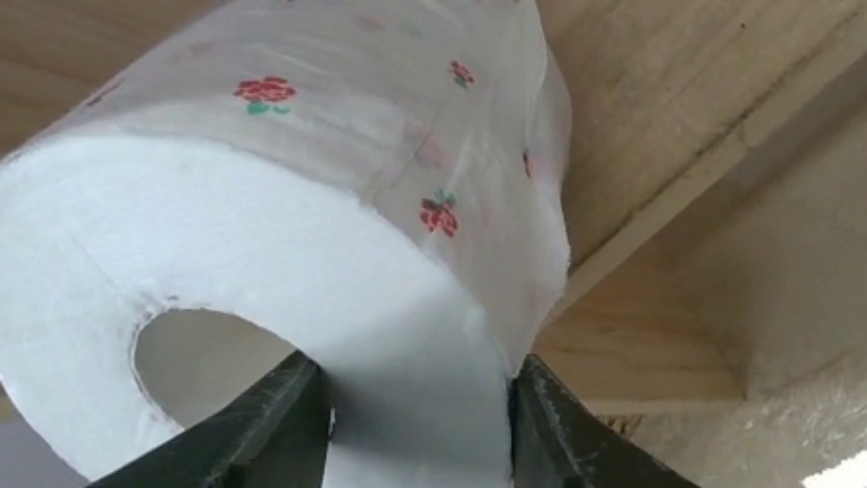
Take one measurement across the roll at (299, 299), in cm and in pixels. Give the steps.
Physical size ~ 13.7 cm
Edge pixels: (72, 464), (568, 106)
Apparent size = sqrt((568 - 72)**2 + (464 - 106)**2) = 612 px
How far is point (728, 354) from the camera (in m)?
0.410
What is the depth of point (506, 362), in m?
0.121
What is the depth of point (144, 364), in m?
0.136
